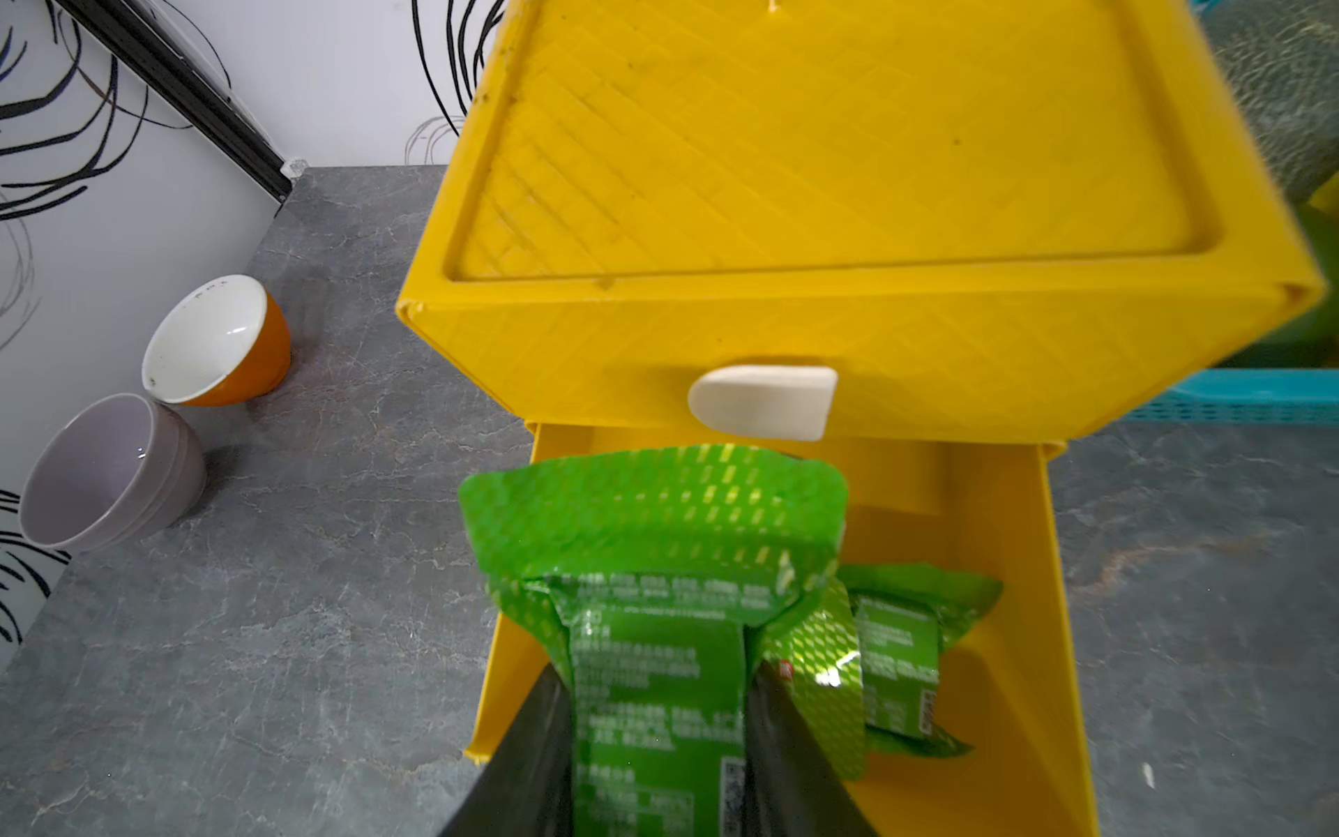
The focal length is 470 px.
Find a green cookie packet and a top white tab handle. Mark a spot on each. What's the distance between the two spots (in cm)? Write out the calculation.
Green cookie packet: pixel (644, 553), depth ≈ 7.7 cm
Top white tab handle: pixel (755, 402), depth ≈ 12.5 cm
Gap across the image ≈ 3.8 cm
Depth gap = 12.5 - 7.7 = 4.8 cm
Total distance = √(gap across the image² + depth gap²) = √(3.8² + 4.8²) = 6.1 cm
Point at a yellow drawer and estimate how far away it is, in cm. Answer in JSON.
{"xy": [927, 524], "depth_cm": 20.6}
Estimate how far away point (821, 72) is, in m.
0.12
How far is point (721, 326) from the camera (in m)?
0.11
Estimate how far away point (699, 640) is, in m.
0.08
